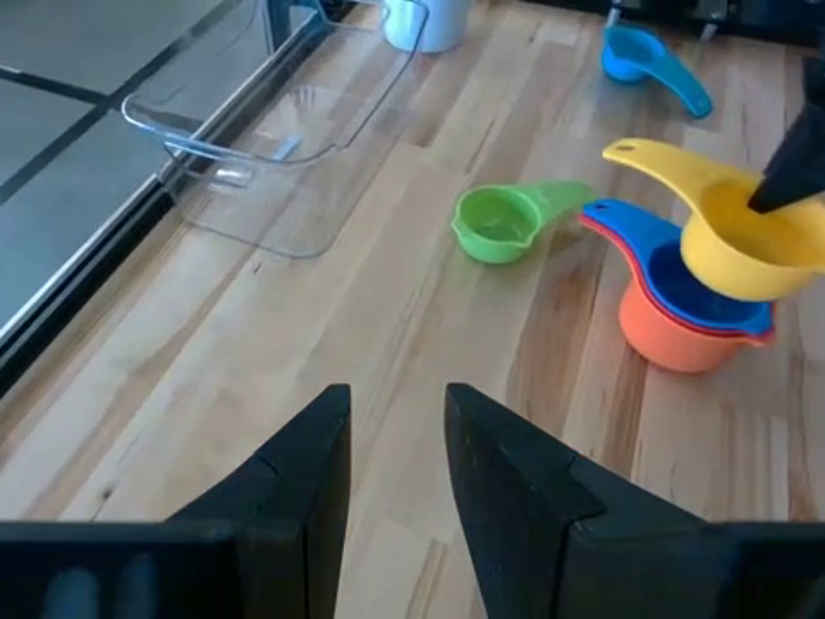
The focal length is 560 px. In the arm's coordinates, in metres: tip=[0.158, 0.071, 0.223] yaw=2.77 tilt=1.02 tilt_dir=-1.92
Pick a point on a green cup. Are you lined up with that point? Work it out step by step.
Green cup: at (506, 212)
Going straight down, the gripper lands: below the image
Offset right in the image ≈ 0.104 m
Offset up in the image ≈ 0.294 m
Image right, in the arm's axes = (cos(yaw), sin(yaw)) = (cos(2.77), sin(2.77)) = (-0.932, 0.363)
Image up, in the arm's axes = (-sin(yaw), cos(yaw)) = (-0.363, -0.932)
Move = offset right · image right + offset up · image up = 0.104 · (-0.932, 0.363) + 0.294 · (-0.363, -0.932) = (-0.204, -0.236) m
Goal = tip + move = (0.158, 0.071) + (-0.204, -0.236) = (-0.046, -0.165) m
Distance to move = √((-0.204)² + (-0.236)²) = 0.312 m
Lined up (within 0.02 m)? 0.312 ≥ 0.02, so no
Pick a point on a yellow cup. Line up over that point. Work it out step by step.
Yellow cup: at (788, 241)
Going straight down, the gripper lands: below the image
Offset right in the image ≈ 0.233 m
Offset up in the image ≈ 0.174 m
Image right, in the arm's axes = (cos(yaw), sin(yaw)) = (cos(2.77), sin(2.77)) = (-0.932, 0.363)
Image up, in the arm's axes = (-sin(yaw), cos(yaw)) = (-0.363, -0.932)
Move = offset right · image right + offset up · image up = 0.233 · (-0.932, 0.363) + 0.174 · (-0.363, -0.932) = (-0.280, -0.078) m
Goal = tip + move = (0.158, 0.071) + (-0.280, -0.078) = (-0.122, -0.007) m
Distance to move = √((-0.280)² + (-0.078)²) = 0.291 m
Lined up to begin with (within 0.02 m)? 0.291 ≥ 0.02, so no
